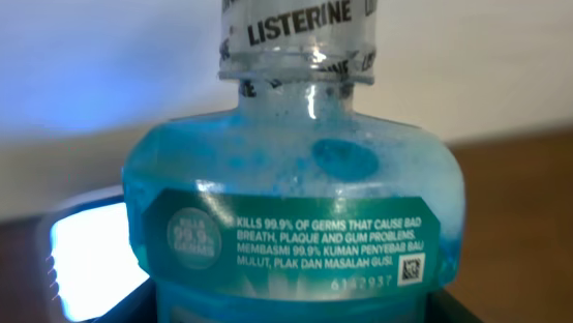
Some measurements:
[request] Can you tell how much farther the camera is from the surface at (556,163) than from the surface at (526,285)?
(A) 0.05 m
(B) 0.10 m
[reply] A
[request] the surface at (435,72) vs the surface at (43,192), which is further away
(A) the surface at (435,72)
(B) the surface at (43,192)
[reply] B
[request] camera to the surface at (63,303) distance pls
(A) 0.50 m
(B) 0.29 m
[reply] B
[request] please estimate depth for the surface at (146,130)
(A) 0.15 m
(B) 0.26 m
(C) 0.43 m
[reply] B
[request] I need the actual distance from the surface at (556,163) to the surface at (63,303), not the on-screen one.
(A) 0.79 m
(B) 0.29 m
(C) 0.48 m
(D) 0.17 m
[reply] C
